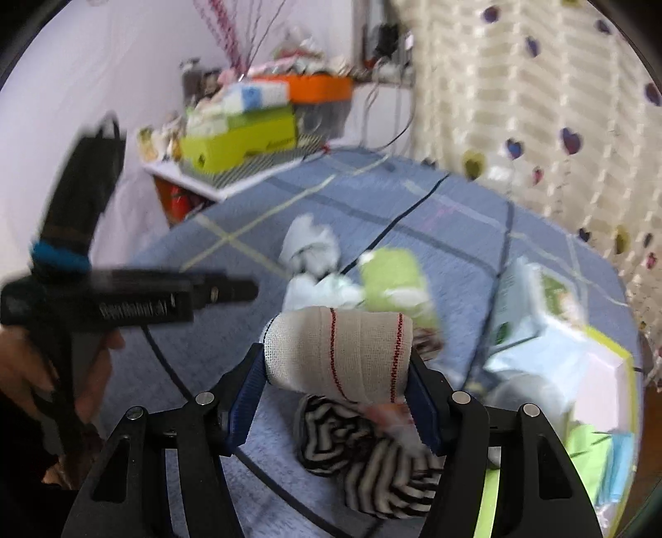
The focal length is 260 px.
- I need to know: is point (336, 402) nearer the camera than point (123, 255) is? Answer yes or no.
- yes
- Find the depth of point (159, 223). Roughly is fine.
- 949 mm
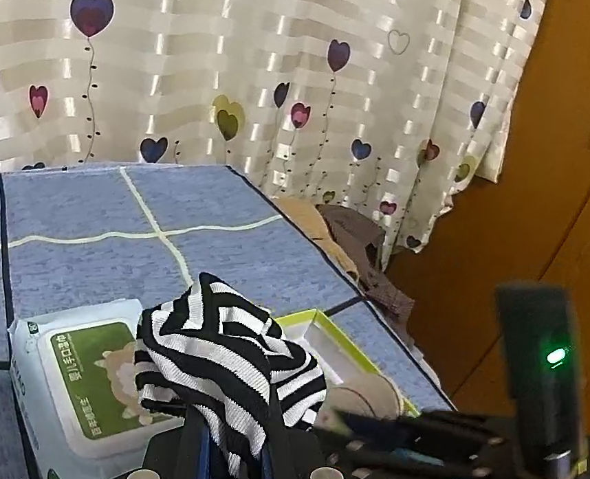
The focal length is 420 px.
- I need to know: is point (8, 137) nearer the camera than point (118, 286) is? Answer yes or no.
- no
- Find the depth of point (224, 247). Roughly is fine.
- 453 mm
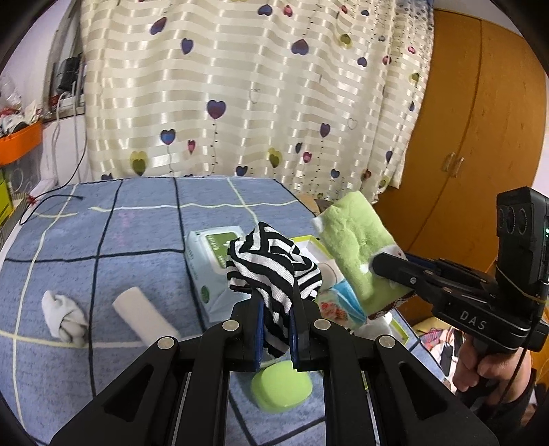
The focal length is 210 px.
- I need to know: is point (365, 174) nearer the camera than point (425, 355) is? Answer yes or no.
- no
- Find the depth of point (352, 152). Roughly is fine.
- 875 mm
